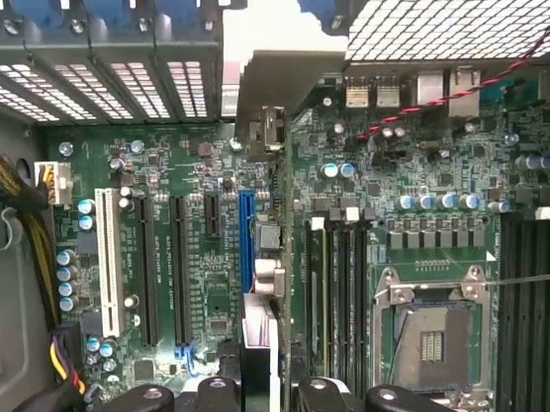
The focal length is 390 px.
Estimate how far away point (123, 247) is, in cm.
23.2
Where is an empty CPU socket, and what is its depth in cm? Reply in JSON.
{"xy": [431, 340], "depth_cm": 24.5}
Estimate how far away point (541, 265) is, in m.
0.24
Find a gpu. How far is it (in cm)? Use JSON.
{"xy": [263, 340], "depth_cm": 12.4}
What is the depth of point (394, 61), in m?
0.20
